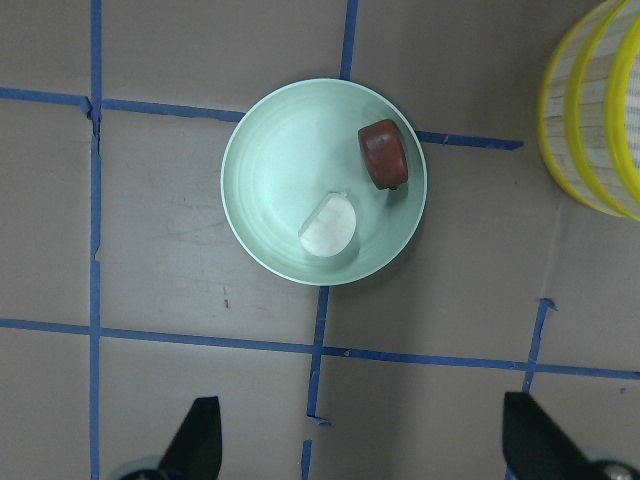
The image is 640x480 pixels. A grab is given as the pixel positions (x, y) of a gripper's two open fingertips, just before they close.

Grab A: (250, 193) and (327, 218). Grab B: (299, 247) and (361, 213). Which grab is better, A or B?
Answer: B

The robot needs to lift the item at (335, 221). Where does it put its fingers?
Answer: [[305, 203], [354, 242]]

